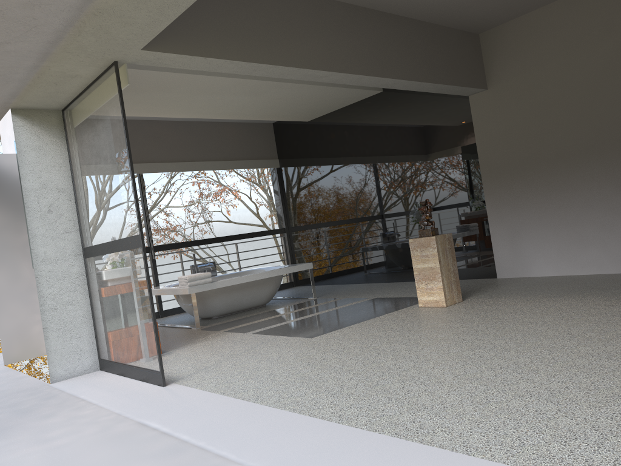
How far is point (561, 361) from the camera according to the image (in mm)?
2960

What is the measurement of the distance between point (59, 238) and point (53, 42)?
187 cm

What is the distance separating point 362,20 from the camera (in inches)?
204

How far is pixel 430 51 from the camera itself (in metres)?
5.86

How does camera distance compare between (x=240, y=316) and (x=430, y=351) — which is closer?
(x=430, y=351)

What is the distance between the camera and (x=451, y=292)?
5.29 metres

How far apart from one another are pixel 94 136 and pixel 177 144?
2948mm

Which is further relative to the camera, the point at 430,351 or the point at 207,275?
the point at 207,275

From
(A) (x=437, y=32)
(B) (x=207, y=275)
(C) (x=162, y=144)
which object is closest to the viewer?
(A) (x=437, y=32)

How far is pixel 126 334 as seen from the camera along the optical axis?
2845 millimetres

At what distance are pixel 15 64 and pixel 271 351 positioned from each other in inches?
110

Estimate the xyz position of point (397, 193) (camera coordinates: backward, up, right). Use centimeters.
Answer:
(-778, 49, 126)

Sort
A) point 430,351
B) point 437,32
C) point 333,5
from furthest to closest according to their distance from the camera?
point 437,32, point 333,5, point 430,351

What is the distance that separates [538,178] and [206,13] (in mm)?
4171

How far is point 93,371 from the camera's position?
15.3 feet

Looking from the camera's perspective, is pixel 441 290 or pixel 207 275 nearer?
pixel 441 290

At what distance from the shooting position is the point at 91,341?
4694mm

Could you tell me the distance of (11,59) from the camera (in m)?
3.49

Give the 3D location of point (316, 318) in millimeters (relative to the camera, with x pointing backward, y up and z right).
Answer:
(-5723, -970, 68)

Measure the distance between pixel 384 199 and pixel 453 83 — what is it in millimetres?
2301

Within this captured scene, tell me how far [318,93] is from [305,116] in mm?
1361

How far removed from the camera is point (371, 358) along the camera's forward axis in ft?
12.0

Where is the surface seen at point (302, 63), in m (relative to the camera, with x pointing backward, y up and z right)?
(-4.61, 1.41, -0.07)
